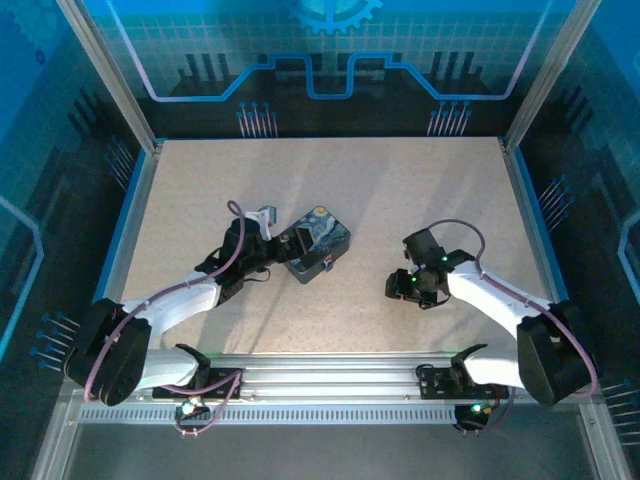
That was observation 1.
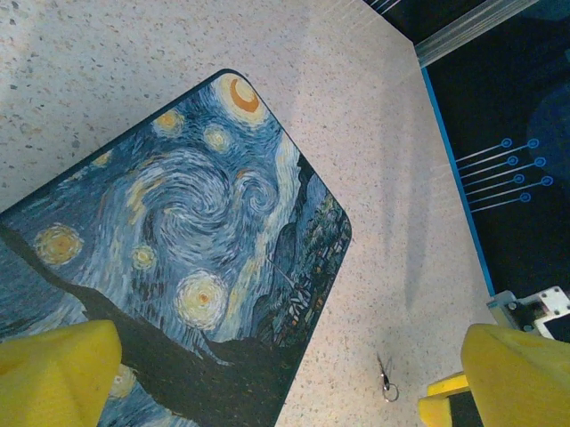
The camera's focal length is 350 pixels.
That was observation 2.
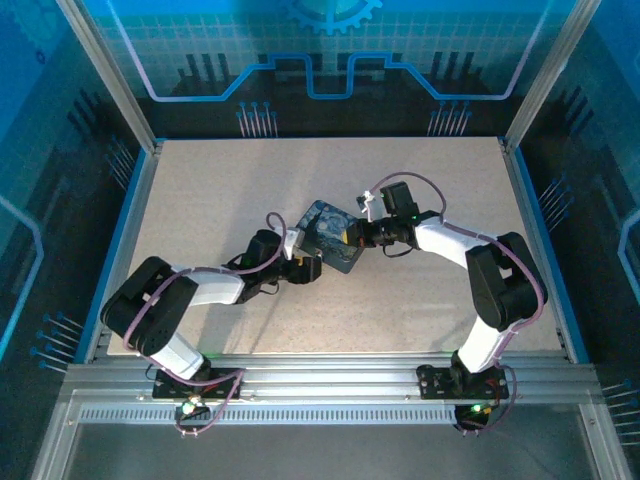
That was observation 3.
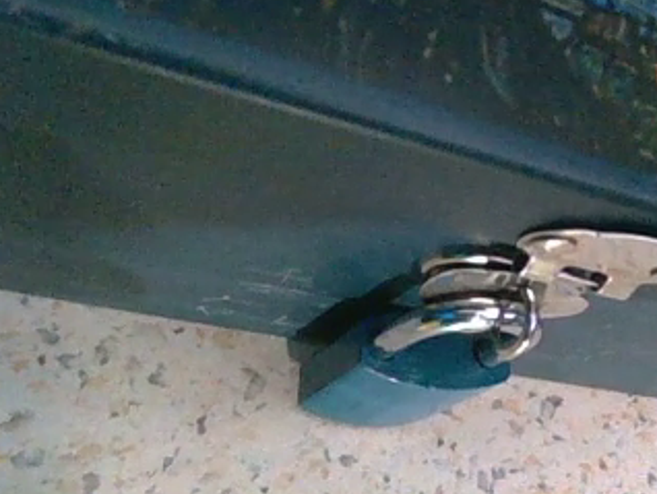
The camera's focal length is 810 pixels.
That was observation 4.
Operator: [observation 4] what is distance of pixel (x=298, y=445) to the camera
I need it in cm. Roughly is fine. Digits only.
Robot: 13
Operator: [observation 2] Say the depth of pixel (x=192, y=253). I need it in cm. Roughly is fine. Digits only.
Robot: 14
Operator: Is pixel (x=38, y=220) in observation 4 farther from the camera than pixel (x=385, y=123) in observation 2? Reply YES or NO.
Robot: NO
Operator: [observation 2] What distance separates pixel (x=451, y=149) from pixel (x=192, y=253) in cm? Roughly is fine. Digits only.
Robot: 74
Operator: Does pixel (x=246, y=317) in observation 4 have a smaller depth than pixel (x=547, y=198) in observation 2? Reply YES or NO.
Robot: YES
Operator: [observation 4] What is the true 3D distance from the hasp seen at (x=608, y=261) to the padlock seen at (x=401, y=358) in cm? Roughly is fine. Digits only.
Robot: 4
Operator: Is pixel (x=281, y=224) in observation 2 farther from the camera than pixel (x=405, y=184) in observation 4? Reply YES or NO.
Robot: YES
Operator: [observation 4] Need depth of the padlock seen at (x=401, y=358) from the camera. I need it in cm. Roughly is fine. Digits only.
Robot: 11
